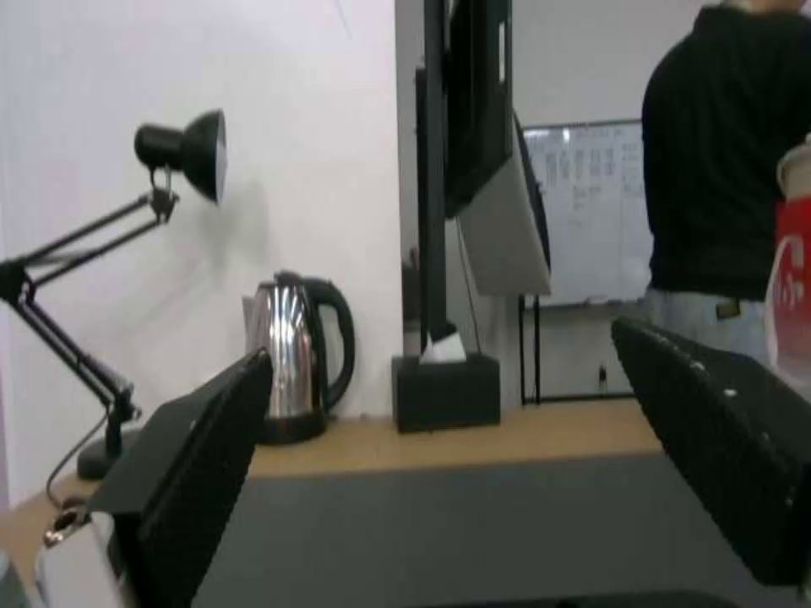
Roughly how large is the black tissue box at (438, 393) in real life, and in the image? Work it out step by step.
Actual size ≈ 19.8 cm
Opposite edges: (393, 395), (500, 391)
Size in the image = √((500 - 393)² + (395 - 391)²) = 107 px
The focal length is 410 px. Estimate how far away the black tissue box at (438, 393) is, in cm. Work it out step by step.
Distance from the camera = focal length · actual size / size in the image = 410 · 19.8 / 107 = 75.9 cm
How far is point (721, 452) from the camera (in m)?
0.08
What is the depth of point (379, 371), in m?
0.83
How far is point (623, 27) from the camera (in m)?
2.56
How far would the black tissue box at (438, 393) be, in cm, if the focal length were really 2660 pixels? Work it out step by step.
Distance from the camera = focal length · actual size / size in the image = 2660 · 19.8 / 107 = 492.2 cm
